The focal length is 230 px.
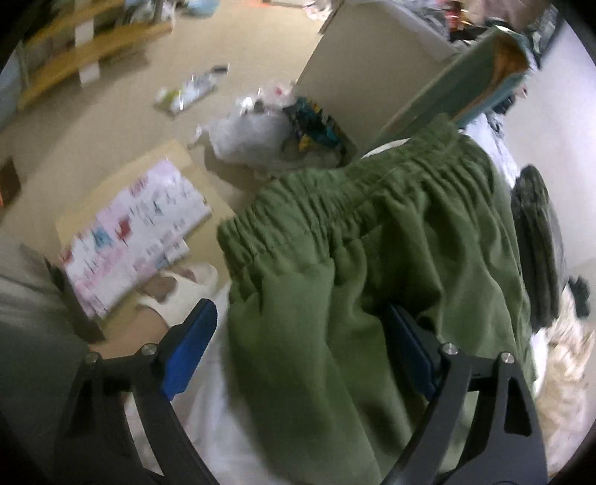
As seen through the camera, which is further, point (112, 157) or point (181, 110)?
point (181, 110)

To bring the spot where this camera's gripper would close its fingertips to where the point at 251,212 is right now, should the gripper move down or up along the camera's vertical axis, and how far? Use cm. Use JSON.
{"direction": "up", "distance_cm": 4.8}

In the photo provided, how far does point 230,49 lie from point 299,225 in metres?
1.225

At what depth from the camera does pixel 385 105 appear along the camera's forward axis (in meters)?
0.493

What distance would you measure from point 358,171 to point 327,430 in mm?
136

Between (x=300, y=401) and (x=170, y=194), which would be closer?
(x=300, y=401)

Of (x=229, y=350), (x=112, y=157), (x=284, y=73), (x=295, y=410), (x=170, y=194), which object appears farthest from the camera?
(x=284, y=73)

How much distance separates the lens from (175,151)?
1.428 feet

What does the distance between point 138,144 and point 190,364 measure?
71.5 centimetres

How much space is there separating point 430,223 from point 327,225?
6.5 centimetres

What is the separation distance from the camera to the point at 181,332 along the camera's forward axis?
7.5 centimetres

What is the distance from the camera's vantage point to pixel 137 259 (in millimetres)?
333

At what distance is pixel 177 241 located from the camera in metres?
0.378

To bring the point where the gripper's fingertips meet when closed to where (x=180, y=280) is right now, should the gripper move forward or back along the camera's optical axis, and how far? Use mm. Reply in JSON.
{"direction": "forward", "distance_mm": 188}

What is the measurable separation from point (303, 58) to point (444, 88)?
1.079 meters

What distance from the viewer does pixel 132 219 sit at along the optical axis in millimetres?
349

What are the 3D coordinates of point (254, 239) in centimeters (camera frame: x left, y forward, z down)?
(2.1, 10.4, 0.0)

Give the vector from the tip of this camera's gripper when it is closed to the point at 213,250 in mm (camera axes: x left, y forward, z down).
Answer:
(160, 276, -14)

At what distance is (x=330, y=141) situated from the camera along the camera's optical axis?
60.7 cm

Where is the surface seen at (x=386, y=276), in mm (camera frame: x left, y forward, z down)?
(-41, 102, 18)

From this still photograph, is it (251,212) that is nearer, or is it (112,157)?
(251,212)

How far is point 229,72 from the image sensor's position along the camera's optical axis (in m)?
0.746

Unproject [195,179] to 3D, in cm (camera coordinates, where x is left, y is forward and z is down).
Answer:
(21.8, 43.6, -12.6)

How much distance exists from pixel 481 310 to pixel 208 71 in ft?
3.295

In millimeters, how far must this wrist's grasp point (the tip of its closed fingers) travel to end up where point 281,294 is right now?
42

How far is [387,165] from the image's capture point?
13.8 centimetres

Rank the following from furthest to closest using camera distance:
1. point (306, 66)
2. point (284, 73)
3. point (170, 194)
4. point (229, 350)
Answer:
point (284, 73), point (306, 66), point (170, 194), point (229, 350)
